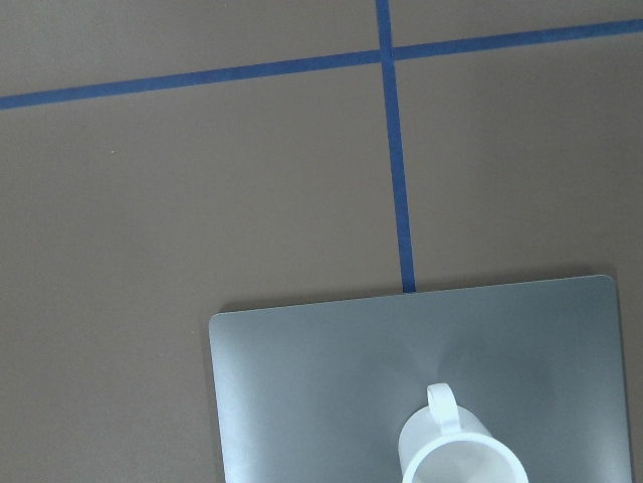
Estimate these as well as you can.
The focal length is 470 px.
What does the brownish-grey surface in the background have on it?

Blue lines that cross

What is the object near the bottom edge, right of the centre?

It is a white mug with a handle.

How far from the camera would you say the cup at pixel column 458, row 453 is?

33.7 cm

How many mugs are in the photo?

One

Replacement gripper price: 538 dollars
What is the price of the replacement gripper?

538 dollars

